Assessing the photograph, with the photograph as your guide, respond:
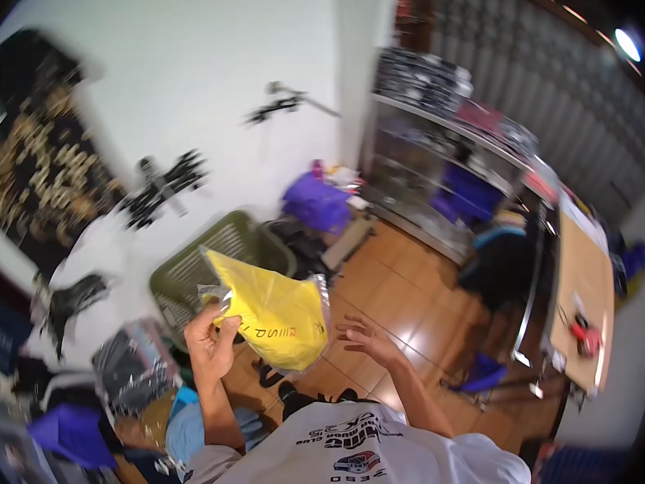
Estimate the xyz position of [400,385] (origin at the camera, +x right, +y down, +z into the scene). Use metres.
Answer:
(0.166, 0.297, 0.437)

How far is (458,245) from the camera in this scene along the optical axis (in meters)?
1.655

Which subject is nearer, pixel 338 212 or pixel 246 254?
pixel 246 254

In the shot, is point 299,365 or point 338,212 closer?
point 299,365

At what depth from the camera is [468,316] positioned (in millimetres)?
1485

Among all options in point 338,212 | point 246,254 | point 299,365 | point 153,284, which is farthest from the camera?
point 338,212

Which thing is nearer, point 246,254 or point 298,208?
point 246,254

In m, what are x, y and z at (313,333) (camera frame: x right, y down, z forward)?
(-0.016, 0.177, 0.456)

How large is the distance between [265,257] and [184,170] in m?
0.583

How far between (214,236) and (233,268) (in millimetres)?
904

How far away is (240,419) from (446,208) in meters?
1.657

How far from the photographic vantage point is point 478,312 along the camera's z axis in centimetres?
148.0

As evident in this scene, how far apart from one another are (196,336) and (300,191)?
1.312 metres

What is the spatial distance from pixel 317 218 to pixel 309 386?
1075mm

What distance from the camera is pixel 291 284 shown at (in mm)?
484

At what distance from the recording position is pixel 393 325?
1.555 m

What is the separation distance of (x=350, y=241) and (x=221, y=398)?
53.62 inches

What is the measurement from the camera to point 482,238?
127.6 cm

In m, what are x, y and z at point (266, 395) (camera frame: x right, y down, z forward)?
(-0.324, 0.925, 1.261)

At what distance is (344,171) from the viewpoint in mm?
1591

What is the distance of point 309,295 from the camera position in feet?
1.719

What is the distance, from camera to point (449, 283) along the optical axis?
5.296ft

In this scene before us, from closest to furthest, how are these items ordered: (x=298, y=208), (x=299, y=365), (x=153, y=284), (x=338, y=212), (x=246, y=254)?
(x=299, y=365)
(x=153, y=284)
(x=246, y=254)
(x=338, y=212)
(x=298, y=208)
